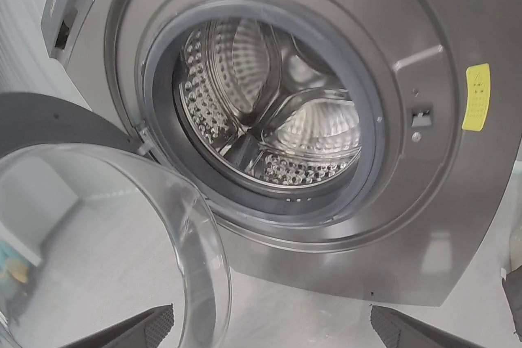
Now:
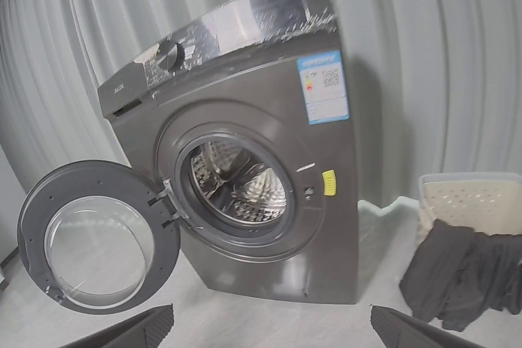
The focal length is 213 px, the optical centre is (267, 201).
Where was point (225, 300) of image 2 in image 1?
[256, 288]
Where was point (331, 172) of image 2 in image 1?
[483, 70]
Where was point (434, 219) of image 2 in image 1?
out of view
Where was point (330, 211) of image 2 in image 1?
[461, 166]
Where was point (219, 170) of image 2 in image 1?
[238, 112]
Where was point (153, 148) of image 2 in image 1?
[109, 79]
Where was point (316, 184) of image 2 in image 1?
[440, 101]
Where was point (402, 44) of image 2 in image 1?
out of view
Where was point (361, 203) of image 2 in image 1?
hidden
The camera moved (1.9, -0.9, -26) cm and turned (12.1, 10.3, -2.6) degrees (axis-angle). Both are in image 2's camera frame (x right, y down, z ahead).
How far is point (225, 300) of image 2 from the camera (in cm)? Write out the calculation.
Match in image 1: (256, 288)
Lens distortion: too large to triangulate
Depth ≈ 81.3 cm
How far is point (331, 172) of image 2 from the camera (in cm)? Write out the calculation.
Match in image 1: (483, 70)
Lens distortion: too large to triangulate
Depth ≈ 40.0 cm
